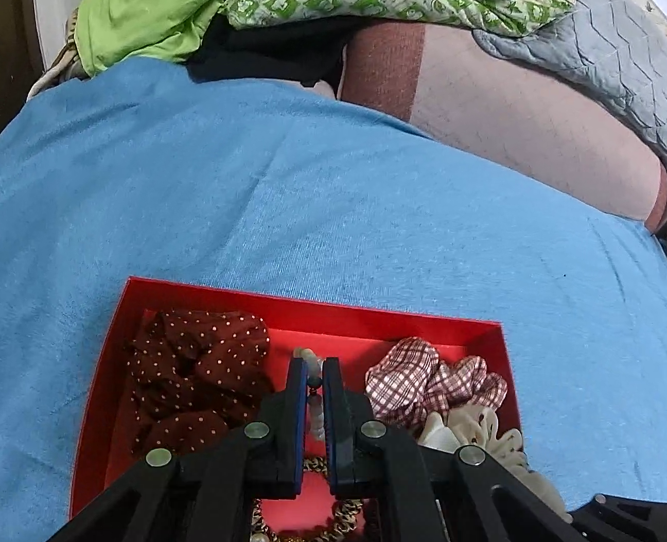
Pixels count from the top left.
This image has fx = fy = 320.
farther object (the spot at pixel [306, 122] | the spot at pixel [346, 88]) = spot at pixel [346, 88]
camera depth of the spot at pixel [475, 190] (millimeters) = 348
the spot at pixel [476, 130] depth from viewpoint (millimeters) = 416
nearer item, the spot at pixel [508, 443] vs the spot at pixel [518, 280] = spot at pixel [508, 443]
Euclidean the spot at pixel [475, 190]–the spot at pixel [346, 88] (millimeters) = 251
